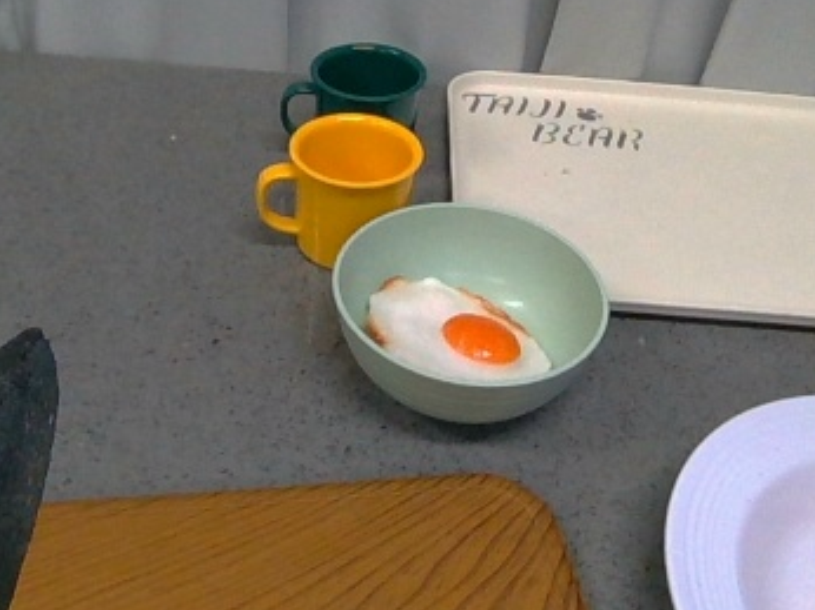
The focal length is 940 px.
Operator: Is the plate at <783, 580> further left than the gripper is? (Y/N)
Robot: N
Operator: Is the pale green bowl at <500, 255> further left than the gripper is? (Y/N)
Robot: N
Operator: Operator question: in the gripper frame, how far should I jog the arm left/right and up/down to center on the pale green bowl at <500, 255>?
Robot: You'd move 7 cm to the right and 22 cm down.
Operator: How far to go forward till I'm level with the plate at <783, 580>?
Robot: About 18 cm along the axis.
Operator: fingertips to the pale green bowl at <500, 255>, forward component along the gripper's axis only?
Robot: Approximately 35 cm.
